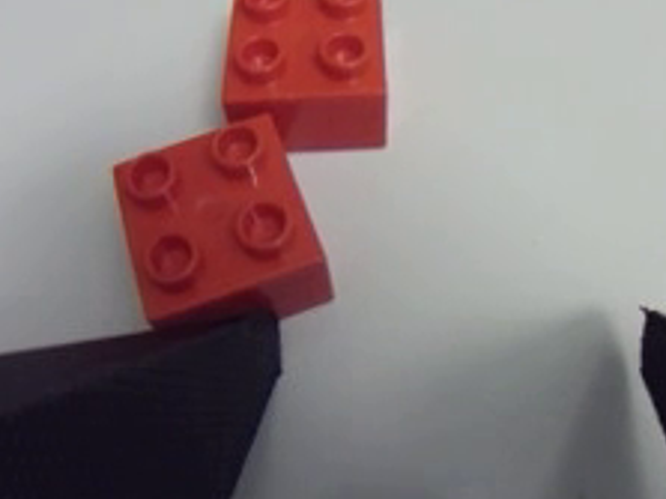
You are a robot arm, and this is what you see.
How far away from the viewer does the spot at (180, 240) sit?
Roughly 0.111m.
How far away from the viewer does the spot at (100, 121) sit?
Roughly 0.149m.
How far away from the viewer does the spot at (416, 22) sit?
Roughly 0.155m.
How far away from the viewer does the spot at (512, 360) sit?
Roughly 0.121m.
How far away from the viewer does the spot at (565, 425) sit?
Roughly 0.115m.
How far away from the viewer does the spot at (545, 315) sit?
Roughly 0.124m.
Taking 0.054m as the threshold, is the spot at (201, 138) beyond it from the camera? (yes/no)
Yes.
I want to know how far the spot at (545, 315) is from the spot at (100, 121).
Roughly 0.105m.
